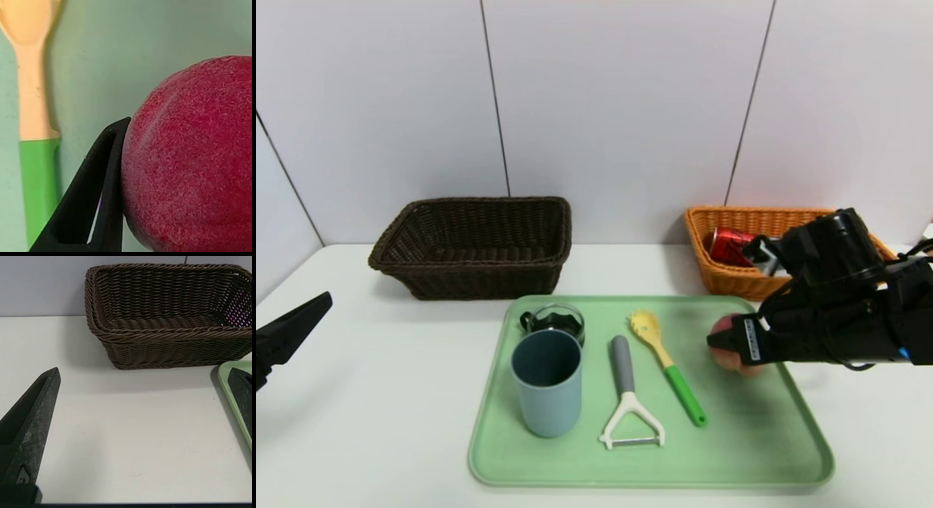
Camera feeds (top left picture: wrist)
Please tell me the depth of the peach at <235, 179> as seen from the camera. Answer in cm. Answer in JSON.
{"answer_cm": 9}
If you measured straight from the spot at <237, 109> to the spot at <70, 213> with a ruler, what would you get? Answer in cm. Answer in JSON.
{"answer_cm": 5}
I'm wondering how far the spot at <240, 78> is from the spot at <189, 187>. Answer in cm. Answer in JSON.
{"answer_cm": 3}
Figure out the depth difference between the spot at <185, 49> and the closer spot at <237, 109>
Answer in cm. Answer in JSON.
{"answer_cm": 8}
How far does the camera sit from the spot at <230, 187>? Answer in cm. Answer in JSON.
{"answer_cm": 9}
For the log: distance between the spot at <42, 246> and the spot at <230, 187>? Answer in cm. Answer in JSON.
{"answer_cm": 5}
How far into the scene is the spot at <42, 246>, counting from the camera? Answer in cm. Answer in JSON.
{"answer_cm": 9}
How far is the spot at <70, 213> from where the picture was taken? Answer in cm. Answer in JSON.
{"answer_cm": 10}
